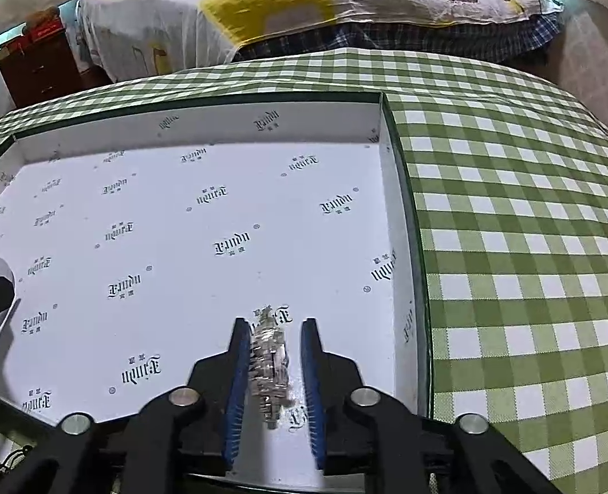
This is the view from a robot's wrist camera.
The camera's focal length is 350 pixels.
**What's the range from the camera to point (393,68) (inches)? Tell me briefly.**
14.1 inches from the camera.

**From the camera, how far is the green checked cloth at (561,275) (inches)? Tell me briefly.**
Looks like 6.0 inches.

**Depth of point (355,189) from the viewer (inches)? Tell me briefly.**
Looks like 7.7 inches.

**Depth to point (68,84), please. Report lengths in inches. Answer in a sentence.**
Its depth is about 62.1 inches.

